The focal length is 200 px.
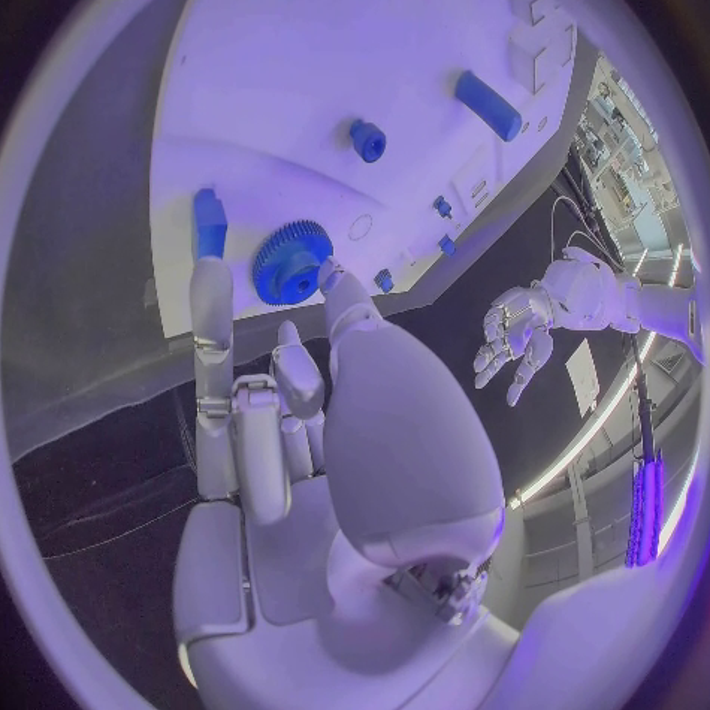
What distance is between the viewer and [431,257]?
1.077ft

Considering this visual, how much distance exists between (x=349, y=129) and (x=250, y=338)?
0.633 feet

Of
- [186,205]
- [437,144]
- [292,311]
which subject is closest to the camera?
[186,205]

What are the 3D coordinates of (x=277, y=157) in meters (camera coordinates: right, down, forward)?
(-0.035, -0.073, 0.072)

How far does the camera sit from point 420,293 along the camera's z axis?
0.520 m

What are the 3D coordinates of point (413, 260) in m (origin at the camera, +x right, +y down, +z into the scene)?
(0.075, -0.096, 0.242)

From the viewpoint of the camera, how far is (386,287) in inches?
10.02

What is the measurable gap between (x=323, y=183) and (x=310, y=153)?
31mm

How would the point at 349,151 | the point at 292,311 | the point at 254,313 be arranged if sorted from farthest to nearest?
1. the point at 292,311
2. the point at 254,313
3. the point at 349,151

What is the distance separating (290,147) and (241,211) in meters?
0.039

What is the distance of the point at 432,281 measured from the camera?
1.586ft

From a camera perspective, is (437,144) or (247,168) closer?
(247,168)

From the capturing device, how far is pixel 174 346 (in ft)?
0.421

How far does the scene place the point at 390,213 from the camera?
16.4 centimetres

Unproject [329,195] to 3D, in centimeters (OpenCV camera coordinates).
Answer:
(-1.5, -8.0, 11.1)

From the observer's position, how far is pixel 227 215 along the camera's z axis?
0.262 ft

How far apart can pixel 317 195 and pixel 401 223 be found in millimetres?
112

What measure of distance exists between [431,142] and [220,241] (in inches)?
5.32

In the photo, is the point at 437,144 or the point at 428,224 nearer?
the point at 437,144

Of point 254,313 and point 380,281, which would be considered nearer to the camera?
point 254,313

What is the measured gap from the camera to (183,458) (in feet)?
1.538

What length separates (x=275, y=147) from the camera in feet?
0.195

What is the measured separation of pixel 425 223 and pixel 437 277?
0.959 ft
